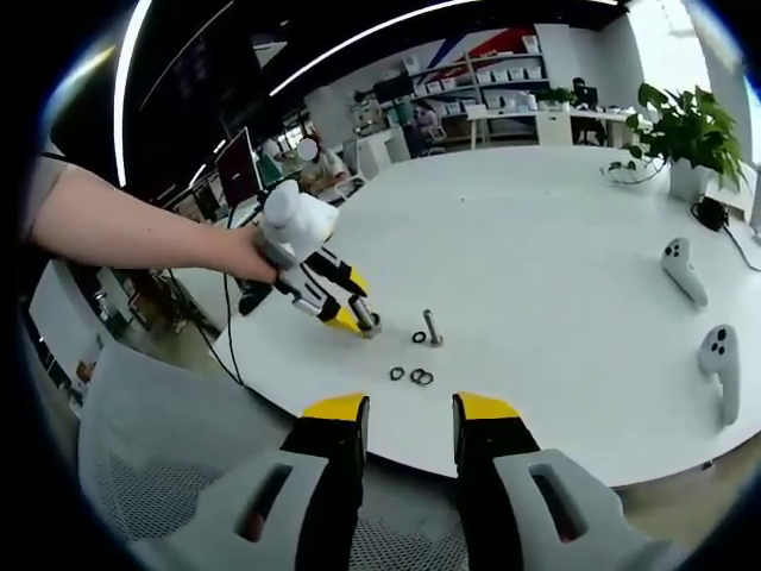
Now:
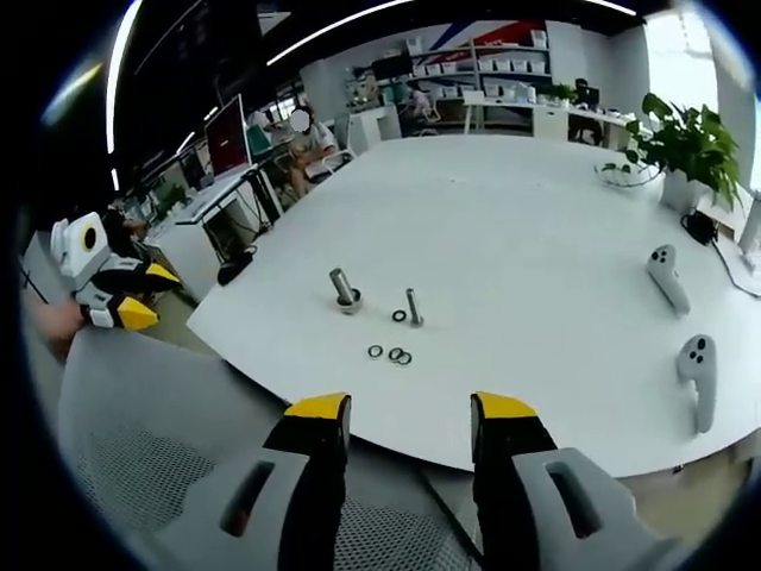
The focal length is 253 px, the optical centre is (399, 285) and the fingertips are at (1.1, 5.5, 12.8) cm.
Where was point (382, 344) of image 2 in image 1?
[403, 366]
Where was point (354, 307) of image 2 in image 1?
[374, 331]
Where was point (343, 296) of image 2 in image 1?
[362, 321]
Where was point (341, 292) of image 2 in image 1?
[361, 317]
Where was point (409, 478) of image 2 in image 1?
[434, 496]
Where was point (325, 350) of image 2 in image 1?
[347, 374]
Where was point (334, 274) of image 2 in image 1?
[353, 300]
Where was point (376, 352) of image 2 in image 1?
[397, 374]
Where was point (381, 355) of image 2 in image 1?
[402, 376]
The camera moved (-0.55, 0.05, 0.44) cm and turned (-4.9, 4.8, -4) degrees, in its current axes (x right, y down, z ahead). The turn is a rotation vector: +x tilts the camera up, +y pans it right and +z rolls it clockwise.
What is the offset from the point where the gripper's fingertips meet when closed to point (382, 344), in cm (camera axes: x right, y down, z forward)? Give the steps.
In image 1: (403, 366)
Lens distortion: small
Without the rotation = (403, 366) rotated by (4.9, -4.8, 4) degrees = (377, 342)
Parallax in x = 377 - 382 = -5 px, too small to triangulate
Estimated depth ≈ 30.9 cm
Right of the camera = (x - centre x) * depth / focal length = (382 - 399) * 30.9 / 253 = -2.1 cm
Down from the camera = (y - centre y) * depth / focal length = (344 - 285) * 30.9 / 253 = 7.2 cm
From the fingertips = (right, down, depth) - fingertips = (-2.1, 7.2, 30.9) - (1.1, 5.5, 12.8) = (-3.2, 1.7, 18.1) cm
Would the fingertips close on that exact spot? no
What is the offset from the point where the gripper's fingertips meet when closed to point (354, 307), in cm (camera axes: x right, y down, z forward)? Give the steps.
In image 1: (374, 331)
Lens distortion: small
Without the rotation = (374, 331) rotated by (4.9, -4.8, 4) degrees = (350, 307)
Parallax in x = 350 - 354 = -4 px, too small to triangulate
Estimated depth ≈ 35.2 cm
Right of the camera = (x - centre x) * depth / focal length = (354 - 399) * 35.2 / 253 = -6.3 cm
Down from the camera = (y - centre y) * depth / focal length = (307 - 285) * 35.2 / 253 = 3.1 cm
From the fingertips = (right, down, depth) - fingertips = (-6.3, 3.1, 35.2) - (1.1, 5.5, 12.8) = (-7.4, -2.4, 22.4) cm
Would the fingertips close on that exact spot? no
